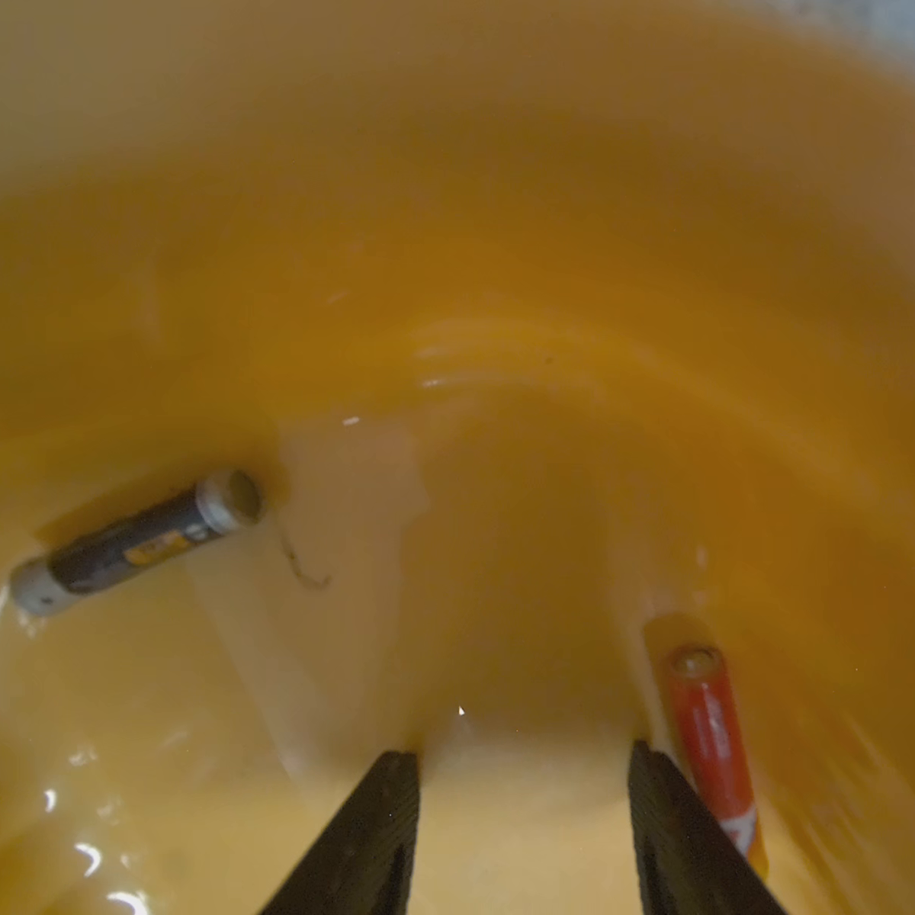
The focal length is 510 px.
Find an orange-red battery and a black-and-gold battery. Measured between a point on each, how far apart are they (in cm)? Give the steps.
Orange-red battery: at (701, 697), depth: about 8.2 cm
Black-and-gold battery: at (219, 506), depth: about 7.3 cm
Difference across the image: about 7.7 cm
Depth difference = 8.2 - 7.3 = 0.9 cm
Total distance = sqrt(difference across the image^2 + depth difference^2) = sqrt(7.7^2 + 0.9^2) = 7.8 cm
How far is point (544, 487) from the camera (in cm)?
7.8
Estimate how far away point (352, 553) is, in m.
0.08
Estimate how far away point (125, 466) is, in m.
0.08
